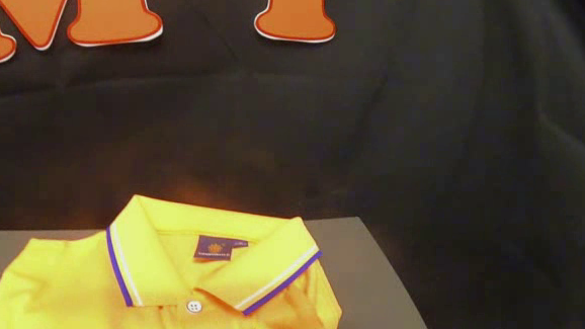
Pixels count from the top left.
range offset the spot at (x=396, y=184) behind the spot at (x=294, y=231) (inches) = 22.1
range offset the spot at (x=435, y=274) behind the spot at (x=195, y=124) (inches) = 13.2
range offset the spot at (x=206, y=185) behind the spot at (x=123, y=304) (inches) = 18.4
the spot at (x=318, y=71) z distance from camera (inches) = 25.4
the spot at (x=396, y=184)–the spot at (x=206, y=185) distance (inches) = 18.5
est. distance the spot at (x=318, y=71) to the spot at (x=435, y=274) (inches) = 29.9
